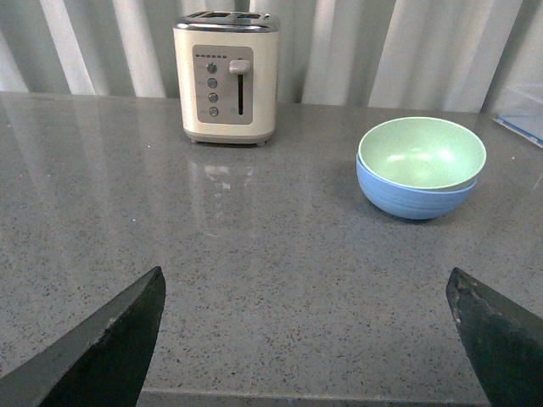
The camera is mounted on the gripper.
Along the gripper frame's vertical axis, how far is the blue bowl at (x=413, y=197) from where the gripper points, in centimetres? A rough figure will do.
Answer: 9 down
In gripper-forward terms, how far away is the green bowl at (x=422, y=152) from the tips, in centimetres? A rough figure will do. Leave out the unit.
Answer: 33
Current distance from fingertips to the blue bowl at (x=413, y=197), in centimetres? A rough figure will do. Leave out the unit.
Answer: 28
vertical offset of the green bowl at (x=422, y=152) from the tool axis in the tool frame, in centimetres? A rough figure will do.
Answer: 9 down
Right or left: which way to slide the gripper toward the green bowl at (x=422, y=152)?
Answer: right
